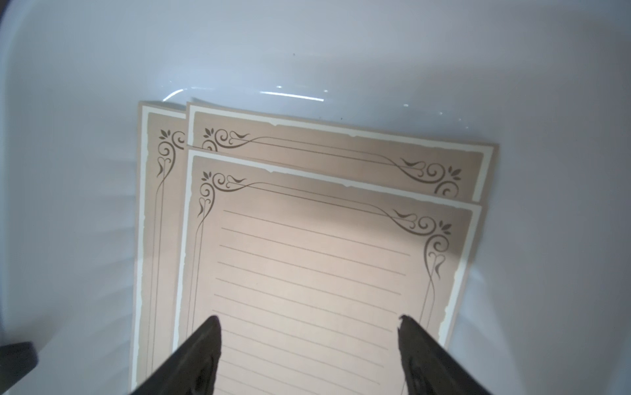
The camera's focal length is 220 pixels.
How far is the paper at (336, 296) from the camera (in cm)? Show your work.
Real span ≈ 19.0 cm
Edges: (179, 265), (452, 320)
Apparent span = √((452 − 179)² + (320 − 265)²) = 278 px
Distance = focal length × real span / apparent span = 220 × 19.0 / 278 = 15.0 cm
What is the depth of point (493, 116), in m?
0.12
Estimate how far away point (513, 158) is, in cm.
11.8
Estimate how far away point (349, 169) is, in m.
0.14
